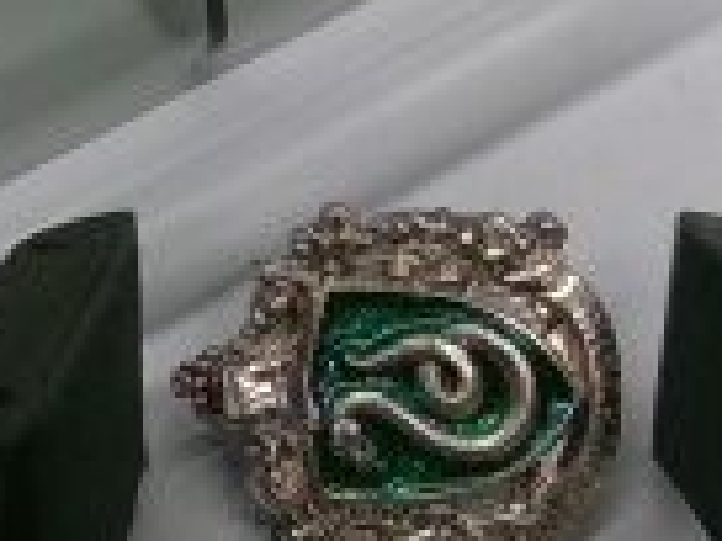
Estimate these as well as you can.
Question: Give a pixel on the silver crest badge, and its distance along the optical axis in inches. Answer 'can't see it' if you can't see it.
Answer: column 411, row 389, 4.1 in

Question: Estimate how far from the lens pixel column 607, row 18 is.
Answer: 5.3 in.

